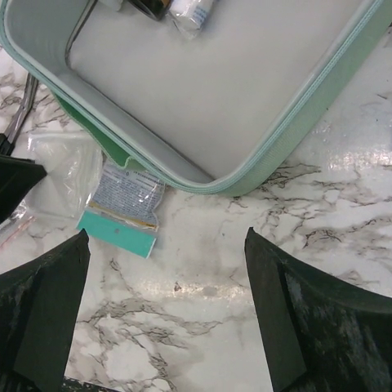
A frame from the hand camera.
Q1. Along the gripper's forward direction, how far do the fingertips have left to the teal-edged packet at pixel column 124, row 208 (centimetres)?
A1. 9.7 centimetres.

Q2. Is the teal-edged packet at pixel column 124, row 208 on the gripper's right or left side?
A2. Left.

